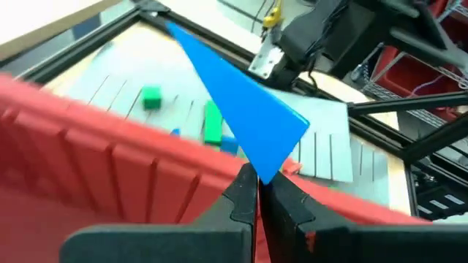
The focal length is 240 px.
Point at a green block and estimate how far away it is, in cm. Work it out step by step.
Position in the image: (151, 97)
Opposite edges: (151, 85), (151, 109)
Size in the image = 109 − 85 = 24 px
True size ≈ 4.1 cm
Depth = focal length × true size ÷ size in the image = 240 × 4.1 ÷ 24 = 41.0 cm
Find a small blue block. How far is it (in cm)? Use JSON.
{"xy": [229, 145], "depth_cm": 41.3}
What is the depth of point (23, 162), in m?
0.206
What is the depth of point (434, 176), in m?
0.583
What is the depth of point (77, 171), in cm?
19.9
